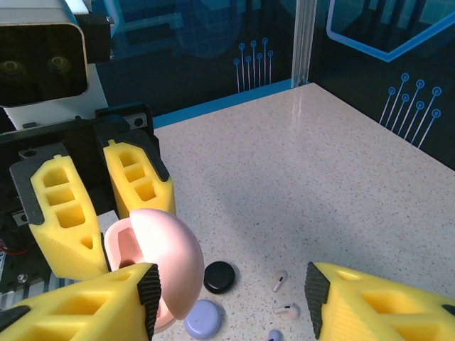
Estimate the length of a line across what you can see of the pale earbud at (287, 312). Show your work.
Physical size ≈ 3.4 cm
Endpoints: (273, 312), (298, 312)
Apparent size = 298 - 273 = 25 px
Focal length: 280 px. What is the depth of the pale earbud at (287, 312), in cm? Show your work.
Depth = focal length * physical size / apparent size = 280 * 3.4 / 25 = 38.1 cm
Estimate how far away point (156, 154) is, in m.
0.15
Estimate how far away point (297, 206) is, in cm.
51.2
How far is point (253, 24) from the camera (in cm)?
75.7
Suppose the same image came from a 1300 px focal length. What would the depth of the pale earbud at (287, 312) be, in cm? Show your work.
Depth = focal length * physical size / apparent size = 1300 * 3.4 / 25 = 176.8 cm
